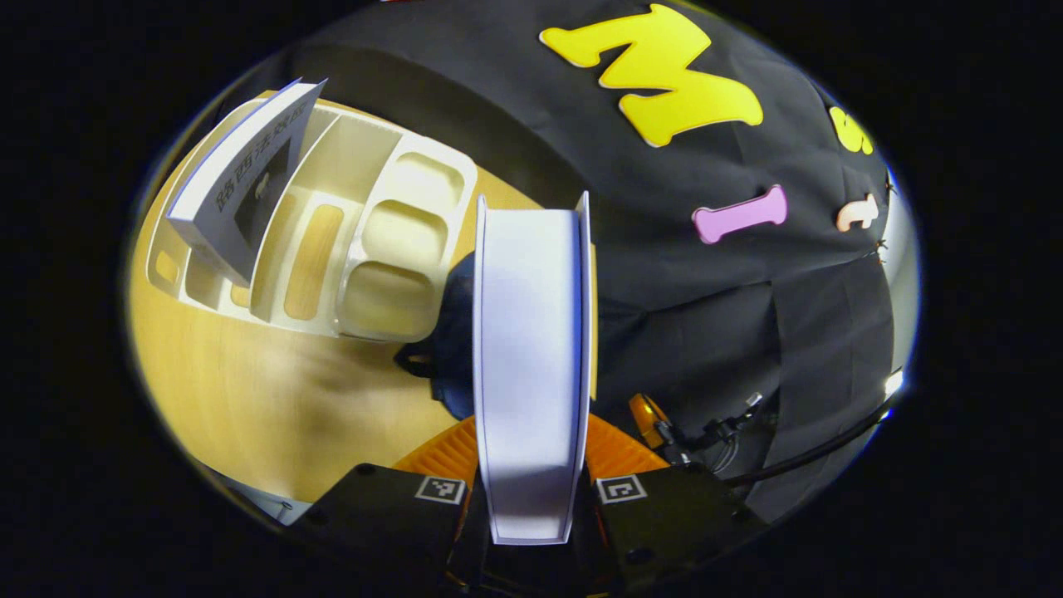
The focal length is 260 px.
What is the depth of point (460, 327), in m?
0.359
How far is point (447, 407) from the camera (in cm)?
36.0
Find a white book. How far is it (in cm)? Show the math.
Position in the image: (533, 322)
Opposite edges: (473, 367), (589, 369)
Size in pixels = sqrt((589 - 473)^2 + (369 - 367)^2) = 116 px
Real size: about 4.2 cm
Depth = focal length * real size / size in pixels = 260 * 4.2 / 116 = 9.4 cm
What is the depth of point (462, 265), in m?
0.421
